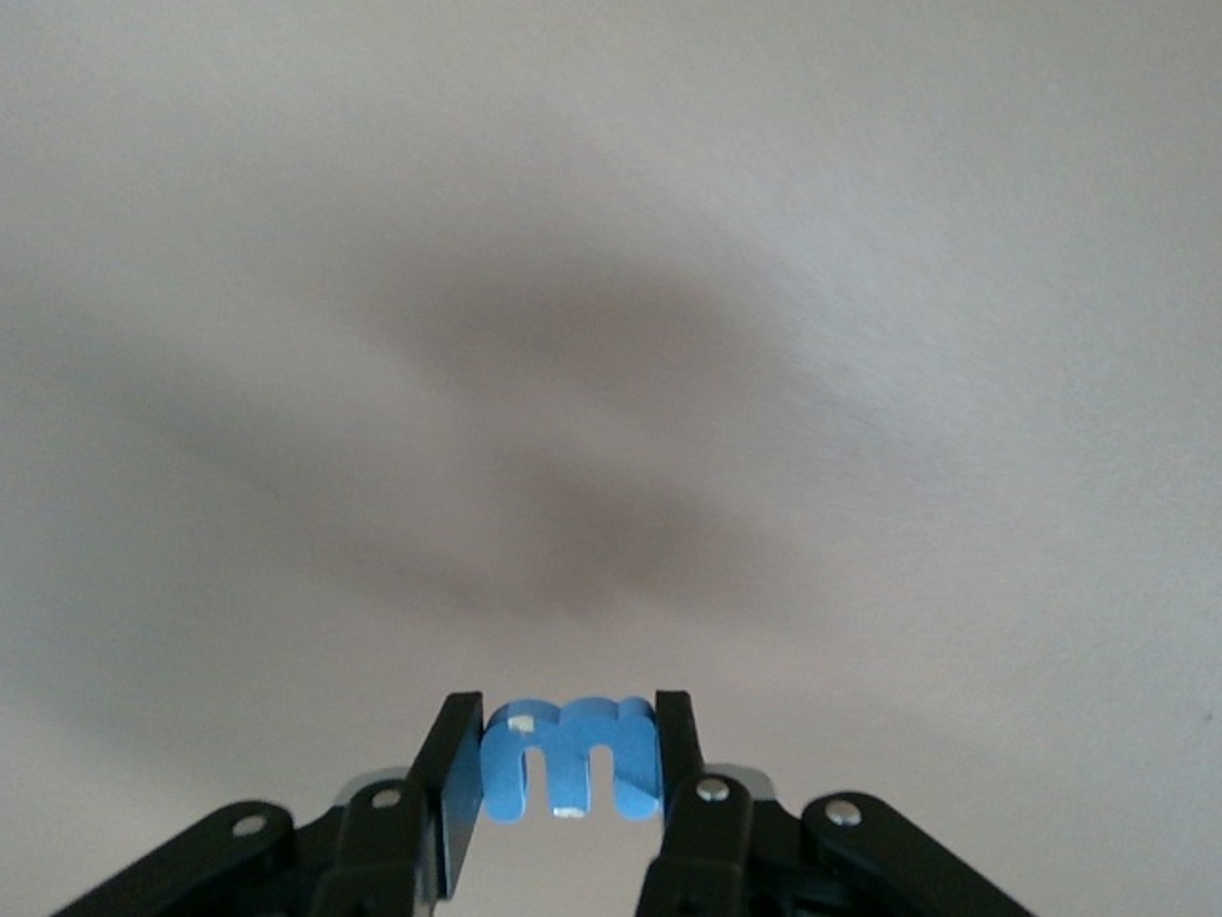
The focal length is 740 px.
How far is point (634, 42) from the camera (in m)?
0.20
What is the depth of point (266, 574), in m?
0.24
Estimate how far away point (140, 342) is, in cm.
23.1
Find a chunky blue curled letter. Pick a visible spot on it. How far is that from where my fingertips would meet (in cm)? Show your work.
Where the fingertips would meet: at (566, 730), depth ≈ 16.4 cm
Chunky blue curled letter: at (569, 730), depth ≈ 14.3 cm
Ahead = object depth − fingertip depth = 14.3 − 16.4 = -2.1 cm
Right of the fingertips ≈ 0.2 cm
Down from the fingertips ≈ -0.7 cm
Distance = √(ahead² + right² + down²) = √((-2.1)² + 0.2² + (-0.7)²) = 2.2 cm
